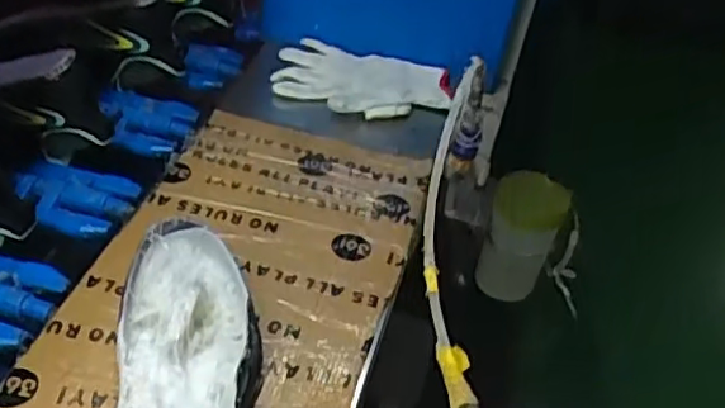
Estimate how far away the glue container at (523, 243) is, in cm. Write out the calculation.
Endpoints: (540, 172), (498, 300)
Real size: about 14.4 cm
Size in the image = sqrt((540 - 498)^2 + (300 - 172)^2) = 135 px
Focal length: about 790 px
Distance from the camera = focal length * real size / size in the image = 790 * 14.4 / 135 = 84.3 cm
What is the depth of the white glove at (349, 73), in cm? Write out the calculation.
Endpoints: (278, 57), (451, 97)
Real size: about 19.5 cm
Size in the image = sqrt((451 - 278)^2 + (97 - 57)^2) = 178 px
Distance from the camera = focal length * real size / size in the image = 790 * 19.5 / 178 = 86.5 cm
